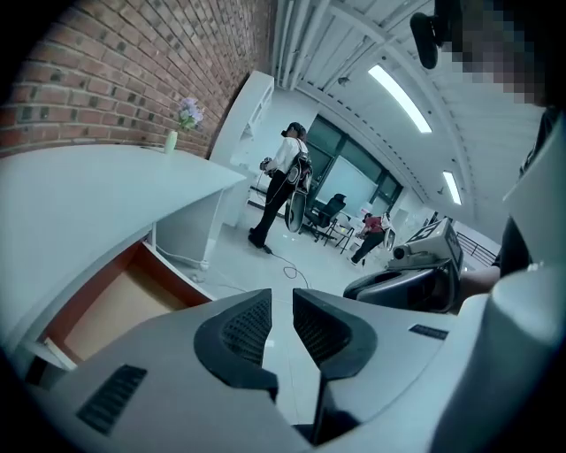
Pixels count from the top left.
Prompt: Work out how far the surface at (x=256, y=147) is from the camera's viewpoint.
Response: 2671 millimetres

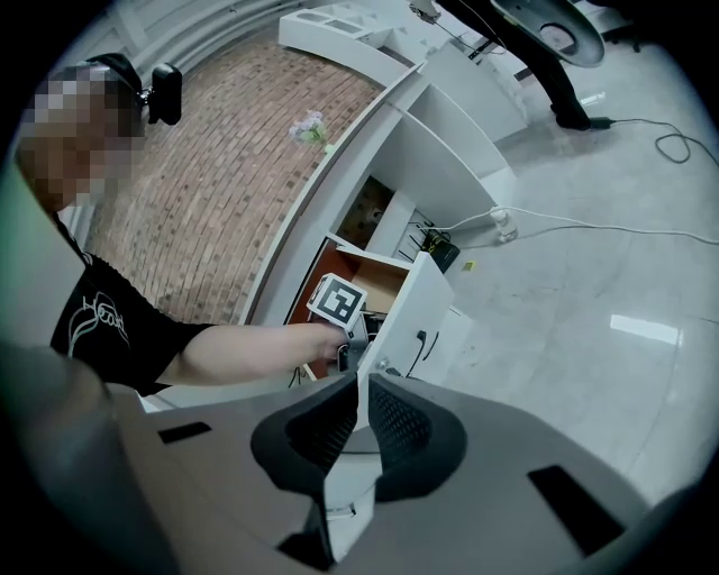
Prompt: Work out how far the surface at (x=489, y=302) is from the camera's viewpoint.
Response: 616 millimetres

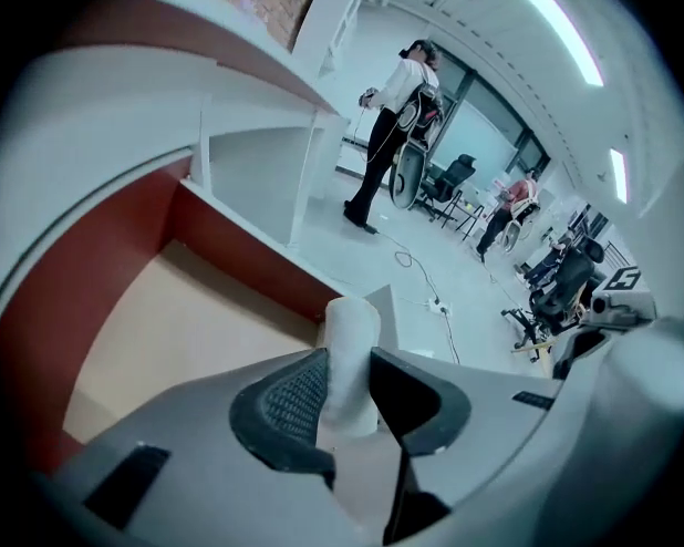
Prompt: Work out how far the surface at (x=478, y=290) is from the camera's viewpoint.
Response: 1581 millimetres

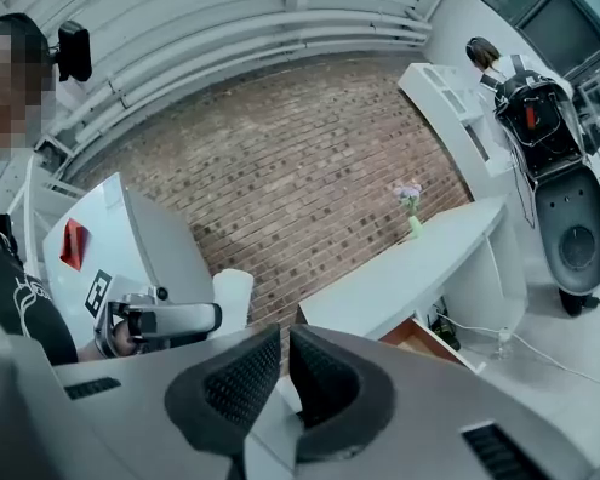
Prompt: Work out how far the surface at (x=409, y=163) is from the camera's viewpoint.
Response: 1359 millimetres

